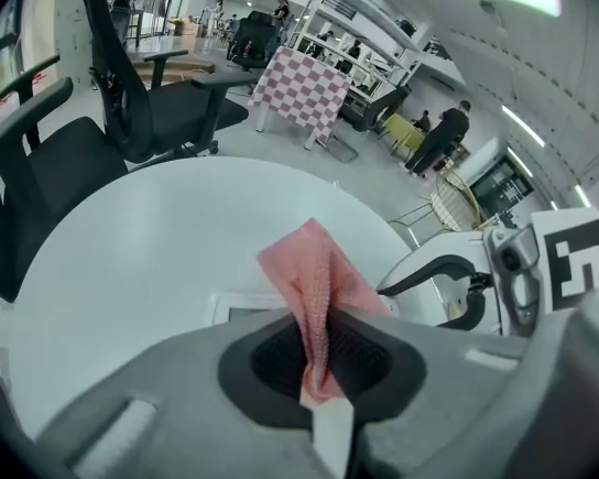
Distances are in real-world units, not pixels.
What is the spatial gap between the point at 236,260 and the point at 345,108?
5.847ft

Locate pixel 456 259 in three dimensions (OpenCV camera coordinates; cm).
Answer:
(12.8, 1.9, 10.3)

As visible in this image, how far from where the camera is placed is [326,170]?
4.956 feet

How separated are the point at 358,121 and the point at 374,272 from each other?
1.660 meters

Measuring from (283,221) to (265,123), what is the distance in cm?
177.2

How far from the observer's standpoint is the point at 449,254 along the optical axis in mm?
108

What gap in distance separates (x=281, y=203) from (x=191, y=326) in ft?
0.479

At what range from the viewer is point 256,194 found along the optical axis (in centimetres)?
18.0

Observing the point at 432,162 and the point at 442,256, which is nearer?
the point at 442,256

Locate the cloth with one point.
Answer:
[319, 286]

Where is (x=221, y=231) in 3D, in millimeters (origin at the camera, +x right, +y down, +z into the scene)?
(-71, -6, 146)

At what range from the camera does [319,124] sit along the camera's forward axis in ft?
4.080

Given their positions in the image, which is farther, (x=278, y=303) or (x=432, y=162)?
(x=432, y=162)

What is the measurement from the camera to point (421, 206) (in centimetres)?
204.2

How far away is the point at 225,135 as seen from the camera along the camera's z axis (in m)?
1.170

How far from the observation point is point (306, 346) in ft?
0.329

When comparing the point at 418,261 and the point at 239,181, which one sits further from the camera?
the point at 239,181

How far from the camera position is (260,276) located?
143mm
